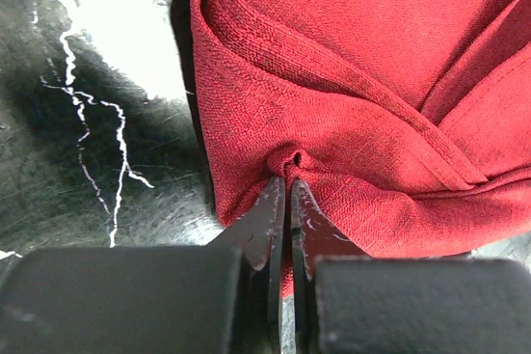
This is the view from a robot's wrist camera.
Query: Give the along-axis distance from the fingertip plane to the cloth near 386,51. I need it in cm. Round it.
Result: Around 6 centimeters to go.
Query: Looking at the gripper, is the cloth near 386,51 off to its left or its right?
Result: Going by the photo, right.
